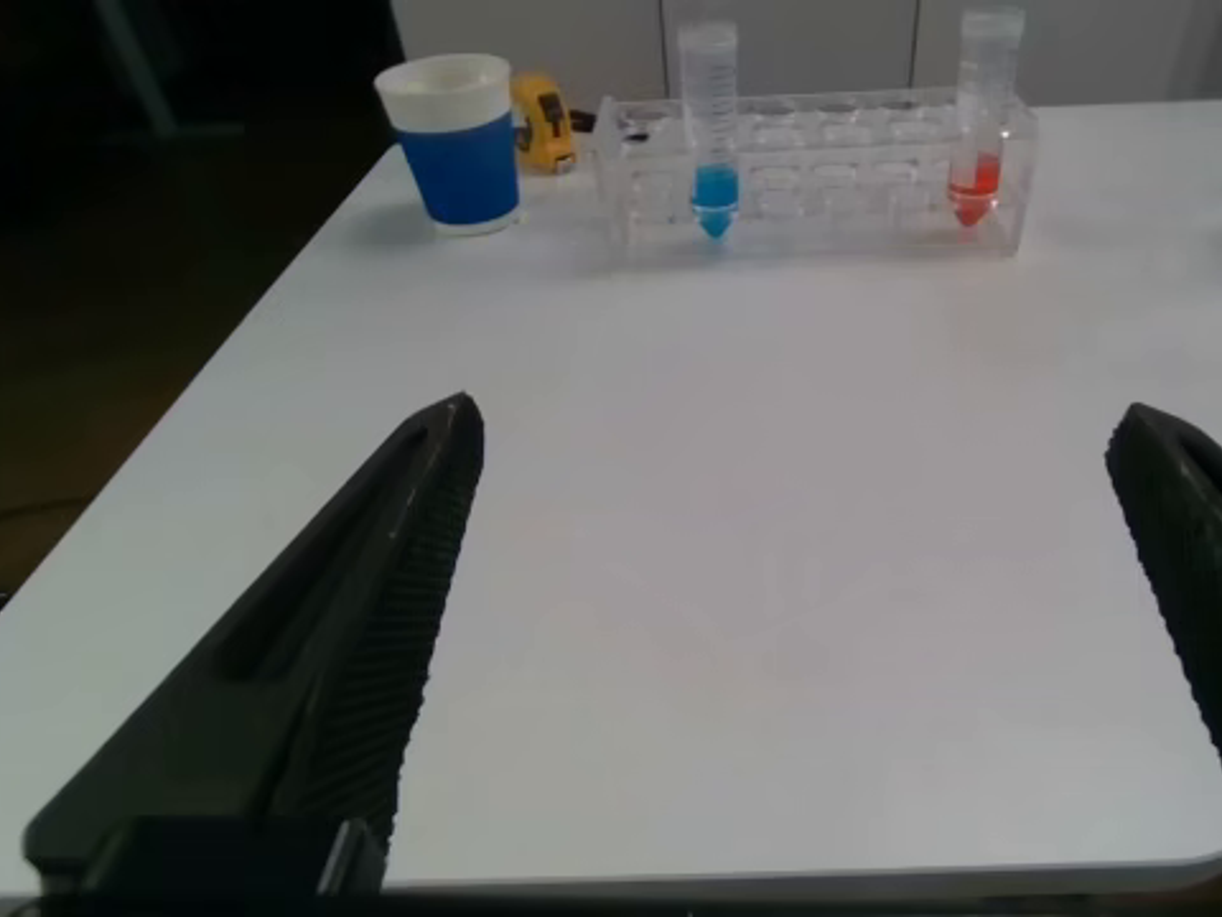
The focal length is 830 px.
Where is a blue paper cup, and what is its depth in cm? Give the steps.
Pixel: (446, 100)
Endpoints: (440, 58), (454, 233)
Apparent size = sqrt((454 - 440)^2 + (233 - 58)^2) = 176 px
Actual size ≈ 10.6 cm
Distance from the camera = focal length * actual size / apparent size = 830 * 10.6 / 176 = 50.0 cm
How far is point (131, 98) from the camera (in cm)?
284.3
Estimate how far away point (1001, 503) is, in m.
0.320
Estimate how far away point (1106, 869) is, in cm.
21.5
